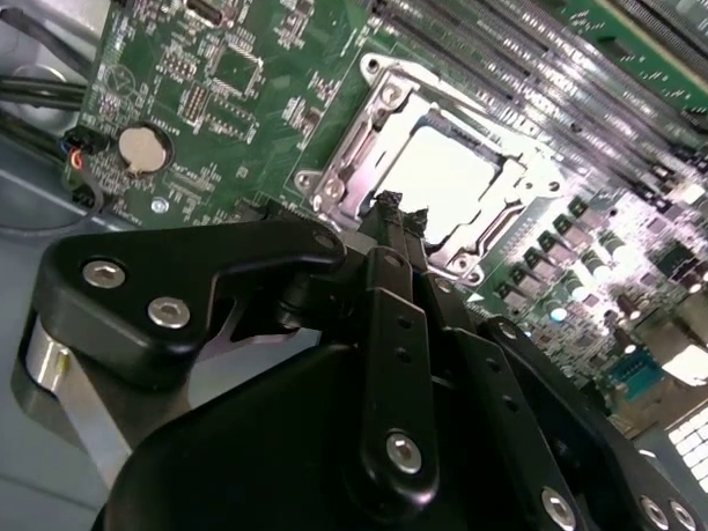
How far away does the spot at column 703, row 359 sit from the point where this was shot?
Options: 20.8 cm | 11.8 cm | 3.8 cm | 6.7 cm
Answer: 20.8 cm
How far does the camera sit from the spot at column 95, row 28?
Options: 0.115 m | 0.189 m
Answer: 0.189 m
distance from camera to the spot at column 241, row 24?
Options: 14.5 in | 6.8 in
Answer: 6.8 in
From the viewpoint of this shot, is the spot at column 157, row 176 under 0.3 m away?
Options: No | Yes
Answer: Yes
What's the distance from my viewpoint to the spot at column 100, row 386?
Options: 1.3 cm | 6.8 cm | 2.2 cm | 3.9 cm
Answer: 6.8 cm
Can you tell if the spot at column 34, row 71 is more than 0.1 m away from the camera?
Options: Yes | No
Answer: Yes
